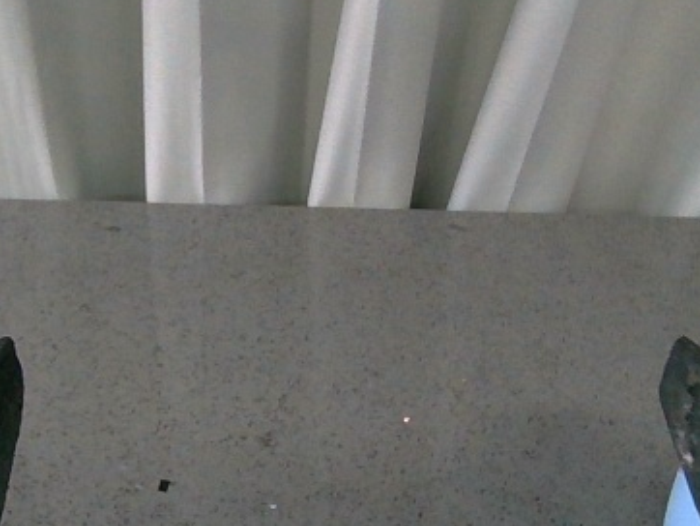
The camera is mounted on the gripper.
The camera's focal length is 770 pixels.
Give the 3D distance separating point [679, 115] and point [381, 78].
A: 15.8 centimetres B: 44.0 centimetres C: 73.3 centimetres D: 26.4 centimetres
D: 26.4 centimetres

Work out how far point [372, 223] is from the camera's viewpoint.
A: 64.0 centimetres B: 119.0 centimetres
A: 64.0 centimetres

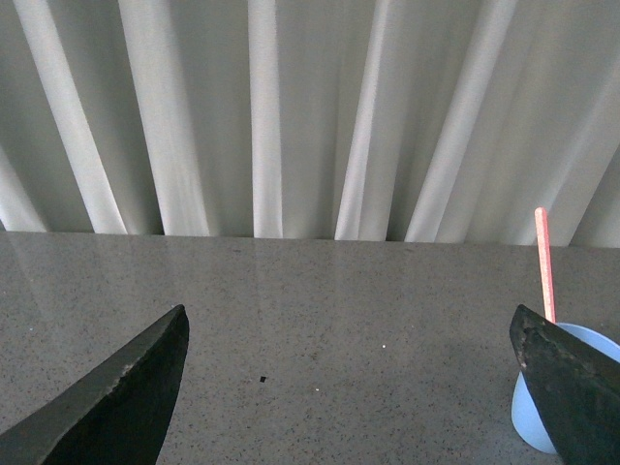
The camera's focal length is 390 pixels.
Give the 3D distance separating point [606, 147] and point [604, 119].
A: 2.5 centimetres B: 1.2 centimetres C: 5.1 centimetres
C: 5.1 centimetres

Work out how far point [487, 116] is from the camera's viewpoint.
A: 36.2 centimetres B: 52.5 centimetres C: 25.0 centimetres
B: 52.5 centimetres

